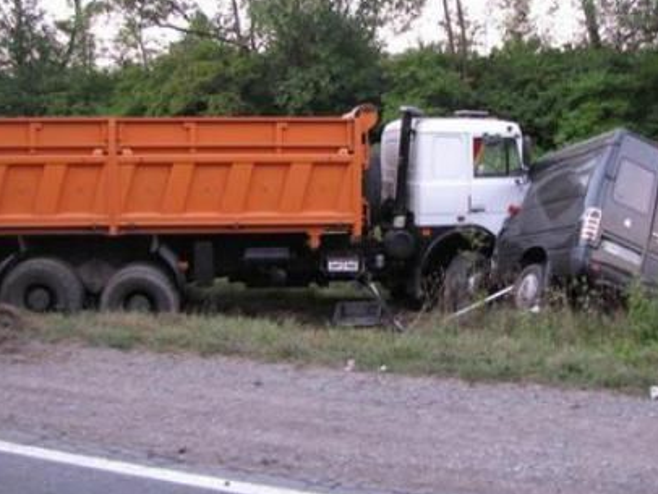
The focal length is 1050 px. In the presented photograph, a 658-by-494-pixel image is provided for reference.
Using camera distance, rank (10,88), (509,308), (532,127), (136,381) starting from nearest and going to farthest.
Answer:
(136,381) → (509,308) → (532,127) → (10,88)

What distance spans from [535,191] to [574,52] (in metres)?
12.5

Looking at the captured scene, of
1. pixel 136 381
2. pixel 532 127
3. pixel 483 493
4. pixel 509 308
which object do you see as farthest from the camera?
pixel 532 127

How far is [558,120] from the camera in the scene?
22761 millimetres

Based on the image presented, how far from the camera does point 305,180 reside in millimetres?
12050

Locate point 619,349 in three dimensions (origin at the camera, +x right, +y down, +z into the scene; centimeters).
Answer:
(251, 88, 903)

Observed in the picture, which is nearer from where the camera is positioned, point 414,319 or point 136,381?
point 136,381

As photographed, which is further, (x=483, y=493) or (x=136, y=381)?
(x=136, y=381)

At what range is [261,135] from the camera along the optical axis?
474 inches

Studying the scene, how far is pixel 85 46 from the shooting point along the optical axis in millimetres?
31631

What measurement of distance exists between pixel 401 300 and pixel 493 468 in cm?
777

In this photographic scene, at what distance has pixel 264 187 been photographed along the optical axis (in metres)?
12.1

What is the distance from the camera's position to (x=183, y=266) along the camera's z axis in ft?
40.6

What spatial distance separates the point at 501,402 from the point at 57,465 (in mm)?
3139

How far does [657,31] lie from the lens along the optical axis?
74.6 feet

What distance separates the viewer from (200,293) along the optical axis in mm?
14281

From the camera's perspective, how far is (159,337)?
32.7ft

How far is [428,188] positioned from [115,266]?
382 cm

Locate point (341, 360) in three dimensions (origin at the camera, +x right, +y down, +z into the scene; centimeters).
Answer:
(11, 97, 905)

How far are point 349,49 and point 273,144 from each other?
1380 centimetres

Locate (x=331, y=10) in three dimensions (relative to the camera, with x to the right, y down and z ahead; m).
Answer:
(0.06, -5.72, 25.46)

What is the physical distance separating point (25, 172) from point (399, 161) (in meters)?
4.38

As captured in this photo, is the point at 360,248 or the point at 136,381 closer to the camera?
the point at 136,381
